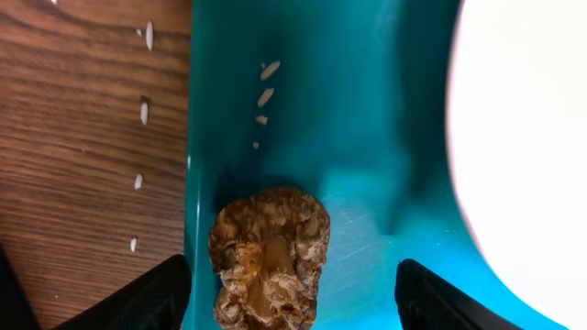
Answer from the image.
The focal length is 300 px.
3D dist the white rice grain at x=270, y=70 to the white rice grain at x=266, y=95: 0.8 cm.
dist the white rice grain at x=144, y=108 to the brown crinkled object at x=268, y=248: 6.1 cm.
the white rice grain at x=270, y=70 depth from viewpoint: 8.8 cm.
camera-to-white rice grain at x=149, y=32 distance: 8.8 cm.
